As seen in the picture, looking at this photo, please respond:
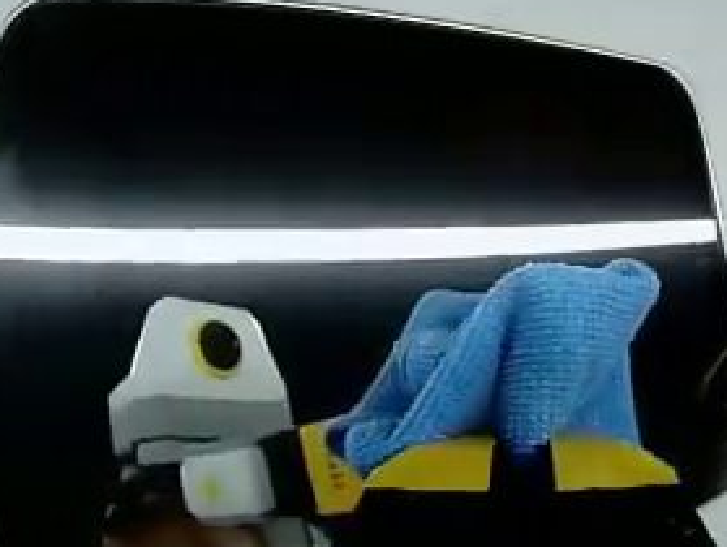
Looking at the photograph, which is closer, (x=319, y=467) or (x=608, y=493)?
(x=608, y=493)

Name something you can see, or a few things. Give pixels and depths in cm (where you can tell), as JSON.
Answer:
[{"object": "bright strip", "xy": [337, 240], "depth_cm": 13.5}, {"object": "blue cleaning cloth", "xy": [509, 355], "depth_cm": 11.6}, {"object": "mirror", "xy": [332, 152]}]

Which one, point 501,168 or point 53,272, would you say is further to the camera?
point 501,168

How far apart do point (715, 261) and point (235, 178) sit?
16.0cm

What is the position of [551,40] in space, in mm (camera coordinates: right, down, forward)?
(60, -77, 163)

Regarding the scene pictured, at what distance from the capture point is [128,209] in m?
0.123

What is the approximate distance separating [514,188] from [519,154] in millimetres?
11

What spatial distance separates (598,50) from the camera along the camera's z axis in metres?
0.168

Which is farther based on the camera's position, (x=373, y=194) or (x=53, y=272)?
(x=373, y=194)

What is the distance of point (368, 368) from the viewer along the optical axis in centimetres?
13.2

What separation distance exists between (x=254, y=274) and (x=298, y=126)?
0.039 meters

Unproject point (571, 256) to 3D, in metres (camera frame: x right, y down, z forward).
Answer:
(0.060, -0.004, 0.151)

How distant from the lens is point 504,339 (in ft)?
0.384

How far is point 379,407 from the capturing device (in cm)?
12.9

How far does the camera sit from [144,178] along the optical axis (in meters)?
0.125

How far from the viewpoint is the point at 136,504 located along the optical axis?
11.1 cm

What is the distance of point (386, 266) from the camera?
0.137 meters
